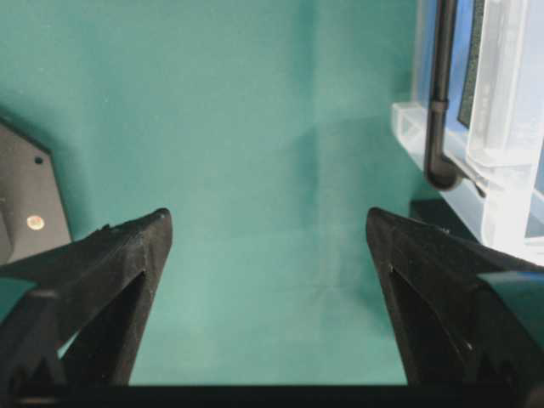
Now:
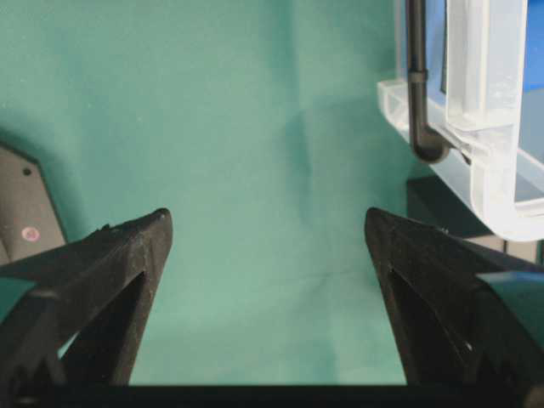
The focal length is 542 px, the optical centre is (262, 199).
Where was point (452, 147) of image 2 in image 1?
[465, 177]
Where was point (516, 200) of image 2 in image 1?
[527, 236]
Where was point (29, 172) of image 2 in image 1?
[40, 160]
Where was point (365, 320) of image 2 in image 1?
[356, 333]
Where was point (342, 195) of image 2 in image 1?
[346, 209]
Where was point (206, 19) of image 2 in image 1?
[230, 25]
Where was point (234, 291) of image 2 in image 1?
[230, 295]
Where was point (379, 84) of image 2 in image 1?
[394, 105]
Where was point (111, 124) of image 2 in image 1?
[126, 120]
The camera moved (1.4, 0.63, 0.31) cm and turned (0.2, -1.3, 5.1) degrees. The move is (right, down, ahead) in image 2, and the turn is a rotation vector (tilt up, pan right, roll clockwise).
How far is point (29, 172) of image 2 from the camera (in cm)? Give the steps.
Same point in image 1: (40, 160)
Lens distortion: small
Without the rotation = (40, 160) rotated by (-0.2, 1.3, -5.1) degrees = (52, 181)
Shift in x = 52 − 29 = 23 px
Pixels from centre = 52 − 262 = -210 px
Depth = (focal length × move right − pixels from centre × move ahead) / shift = (542 × 1.4 − (-210) × 0.31) / 23 = (758.8 − (-65.1)) / 23 = 823.9 / 23 = 35.8 cm
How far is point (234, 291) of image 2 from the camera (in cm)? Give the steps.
Same point in image 1: (230, 295)
Lens distortion: small
Without the rotation = (230, 295) rotated by (-0.2, 1.3, -5.1) degrees = (251, 299)
Shift in x = 251 − 234 = 17 px
Pixels from centre = 251 − 262 = -11 px
Depth = (focal length × move right − pixels from centre × move ahead) / shift = (542 × 1.4 − (-11) × 0.31) / 17 = (758.8 − (-3.41)) / 17 = 762.21 / 17 = 44.8 cm
